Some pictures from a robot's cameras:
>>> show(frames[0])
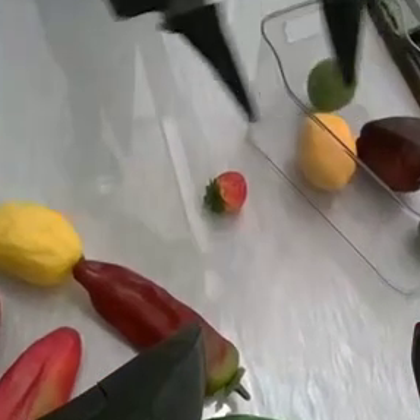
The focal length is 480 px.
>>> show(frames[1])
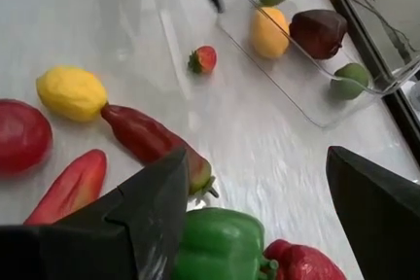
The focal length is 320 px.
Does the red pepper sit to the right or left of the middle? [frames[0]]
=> Left
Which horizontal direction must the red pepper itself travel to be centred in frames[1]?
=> Right
